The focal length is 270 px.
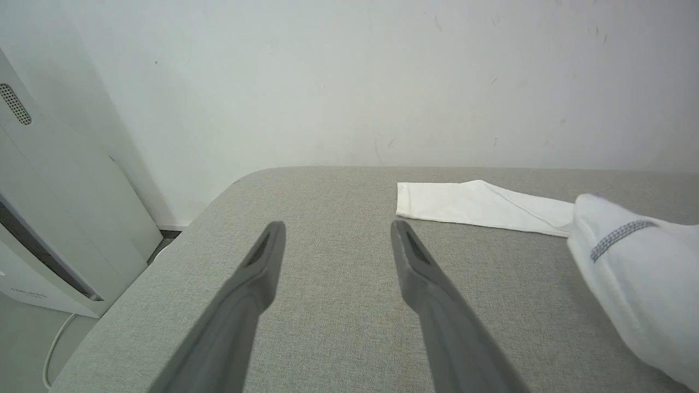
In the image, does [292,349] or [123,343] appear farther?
[123,343]

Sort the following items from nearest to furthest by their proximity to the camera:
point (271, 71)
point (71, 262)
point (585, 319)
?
point (585, 319)
point (271, 71)
point (71, 262)

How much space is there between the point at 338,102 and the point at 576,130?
51.4 cm

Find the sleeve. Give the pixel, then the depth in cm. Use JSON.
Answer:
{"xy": [480, 205], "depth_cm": 35.9}

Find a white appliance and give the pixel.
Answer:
[43, 219]

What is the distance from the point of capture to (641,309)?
0.529 ft

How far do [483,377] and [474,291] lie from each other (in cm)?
22.8

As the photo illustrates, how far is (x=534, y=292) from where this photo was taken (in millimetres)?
249

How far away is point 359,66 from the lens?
0.562 m

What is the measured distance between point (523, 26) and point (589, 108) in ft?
0.716

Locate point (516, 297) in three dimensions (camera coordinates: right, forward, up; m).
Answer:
(0.158, 0.247, -0.083)

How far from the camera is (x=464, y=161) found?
2.073ft

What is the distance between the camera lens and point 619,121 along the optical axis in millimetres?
517

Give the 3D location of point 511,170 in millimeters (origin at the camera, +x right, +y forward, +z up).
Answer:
(275, 448, 66)

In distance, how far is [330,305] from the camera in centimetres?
26.2

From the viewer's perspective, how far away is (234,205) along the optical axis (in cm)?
45.7

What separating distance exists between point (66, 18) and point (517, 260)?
3.563 ft

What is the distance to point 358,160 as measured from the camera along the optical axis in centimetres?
68.8

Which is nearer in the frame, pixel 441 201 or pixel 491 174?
pixel 441 201
